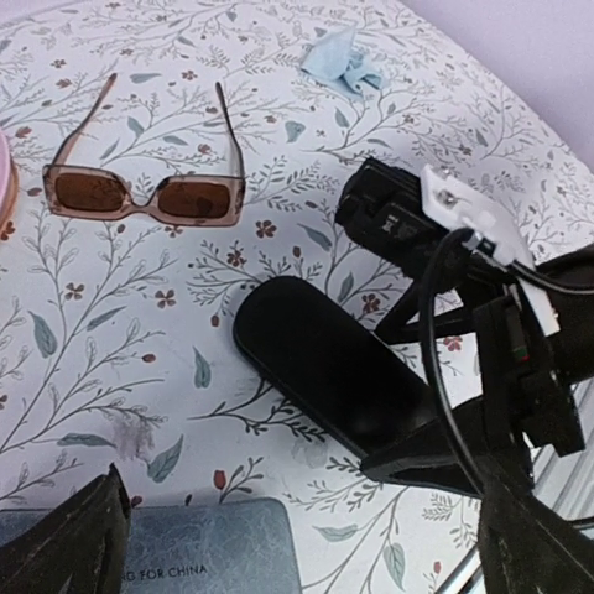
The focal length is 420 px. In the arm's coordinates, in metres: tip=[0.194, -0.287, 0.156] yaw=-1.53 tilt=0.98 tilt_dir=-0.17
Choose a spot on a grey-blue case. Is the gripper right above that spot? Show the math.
Grey-blue case: at (228, 547)
Going straight down, the gripper lands at: (234, 502)
Error right in the picture ≈ -0.003 m
Error up in the picture ≈ -0.023 m
Picture right, in the arm's axes = (cos(yaw), sin(yaw)) = (cos(-1.53), sin(-1.53)) = (0.041, -0.999)
Picture up, in the arm's axes = (-sin(yaw), cos(yaw)) = (0.999, 0.041)
Move = error right × picture right + error up × picture up = -0.003 × (0.041, -0.999) + (-0.023) × (0.999, 0.041) = (-0.023, 0.002) m
Target = tip + move = (0.194, -0.287) + (-0.023, 0.002) = (0.171, -0.285) m
Length of the move = √((-0.023)² + 0.002²) = 0.023 m
Lined up (within 0.02 m)? 0.023 ≥ 0.02, so no
